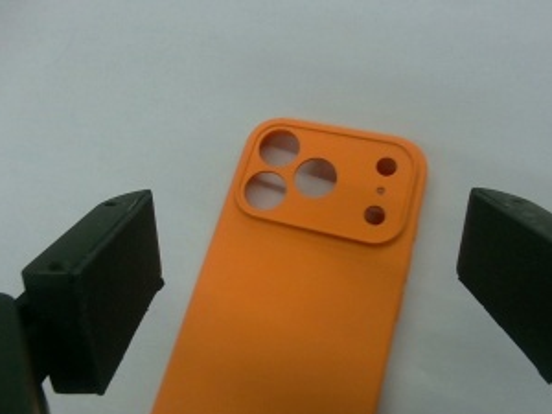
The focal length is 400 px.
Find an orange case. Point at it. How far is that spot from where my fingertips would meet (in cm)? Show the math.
Where the fingertips would meet: at (312, 243), depth: about 11.2 cm
Orange case: at (275, 374), depth: about 13.9 cm
Forward = object depth - fingertip depth = 13.9 - 11.2 = 2.7 cm
Right of the fingertips: about -1.1 cm
Down from the fingertips: about 4.7 cm
Total distance = sqrt(forward^2 + right^2 + down^2) = sqrt(2.7^2 + (-1.1)^2 + 4.7^2) = 5.5 cm
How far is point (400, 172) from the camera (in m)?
0.153
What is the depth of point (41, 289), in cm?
6.6
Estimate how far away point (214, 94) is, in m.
0.194
